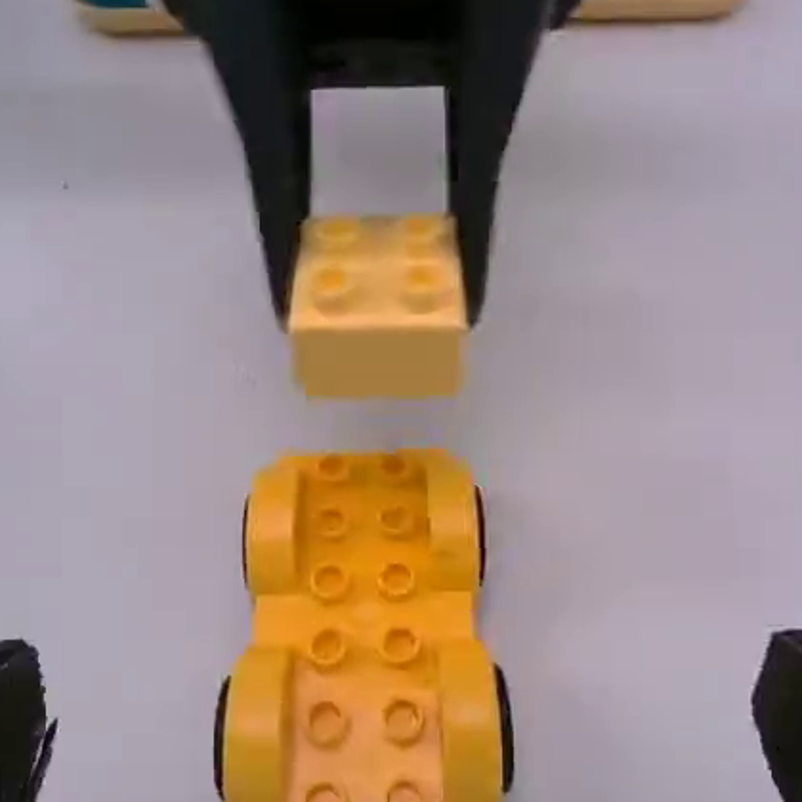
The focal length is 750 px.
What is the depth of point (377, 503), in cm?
19.2
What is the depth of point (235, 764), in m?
0.150
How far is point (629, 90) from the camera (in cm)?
36.6
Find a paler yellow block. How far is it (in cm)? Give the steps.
Location: (379, 327)
Edges: (291, 307), (464, 307)
Span in the image = 464 − 291 = 173 px
Real span ≈ 3.2 cm
Depth = focal length × real span / span in the image = 750 × 3.2 / 173 = 13.9 cm
